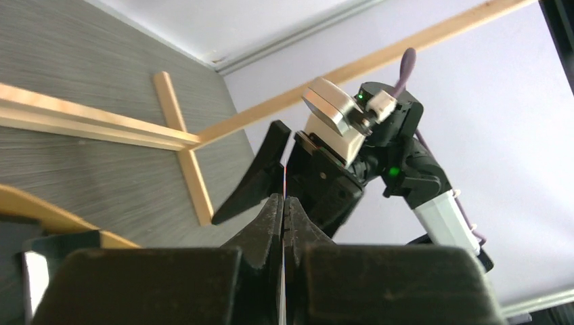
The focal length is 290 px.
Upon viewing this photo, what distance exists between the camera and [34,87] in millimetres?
280

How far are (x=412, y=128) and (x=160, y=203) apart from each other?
13.05 inches

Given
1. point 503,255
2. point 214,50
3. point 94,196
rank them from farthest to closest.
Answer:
1. point 503,255
2. point 214,50
3. point 94,196

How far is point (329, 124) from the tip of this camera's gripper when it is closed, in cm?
12.6

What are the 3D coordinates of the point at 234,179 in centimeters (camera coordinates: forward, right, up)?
(68.4, -12.2, -3.6)

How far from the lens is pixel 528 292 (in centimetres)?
86.4

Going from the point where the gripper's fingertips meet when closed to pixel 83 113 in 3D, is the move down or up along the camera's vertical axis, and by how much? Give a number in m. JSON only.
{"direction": "up", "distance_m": 0.065}

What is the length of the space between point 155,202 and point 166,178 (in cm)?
5.3

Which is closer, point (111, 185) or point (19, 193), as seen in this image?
point (19, 193)

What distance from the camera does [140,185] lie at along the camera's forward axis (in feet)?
1.216

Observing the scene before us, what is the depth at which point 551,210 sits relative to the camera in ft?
2.763

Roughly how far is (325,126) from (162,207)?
25.6 cm

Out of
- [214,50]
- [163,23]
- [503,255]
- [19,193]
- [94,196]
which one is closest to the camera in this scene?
[19,193]

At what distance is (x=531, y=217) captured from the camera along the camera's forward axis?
0.851 m

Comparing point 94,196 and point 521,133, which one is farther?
point 521,133

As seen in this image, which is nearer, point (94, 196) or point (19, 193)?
point (19, 193)

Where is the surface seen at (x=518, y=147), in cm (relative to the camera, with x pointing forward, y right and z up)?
(84.2, 67.4, 5.0)

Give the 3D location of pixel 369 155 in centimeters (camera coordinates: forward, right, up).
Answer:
(33.1, 9.3, 1.0)

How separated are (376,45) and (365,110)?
28.70 inches

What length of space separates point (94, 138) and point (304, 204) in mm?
241

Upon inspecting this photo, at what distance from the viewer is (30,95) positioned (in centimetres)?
22.3

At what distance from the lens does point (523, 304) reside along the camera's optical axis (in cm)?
86.3

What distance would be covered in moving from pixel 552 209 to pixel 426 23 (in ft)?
2.148

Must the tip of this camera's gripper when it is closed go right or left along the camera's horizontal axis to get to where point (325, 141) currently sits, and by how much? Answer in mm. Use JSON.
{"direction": "right", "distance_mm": 39}

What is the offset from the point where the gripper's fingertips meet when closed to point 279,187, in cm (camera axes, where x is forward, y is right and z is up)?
(16.6, -0.6, -0.7)

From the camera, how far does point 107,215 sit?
0.998 ft

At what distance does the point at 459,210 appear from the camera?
1.305ft
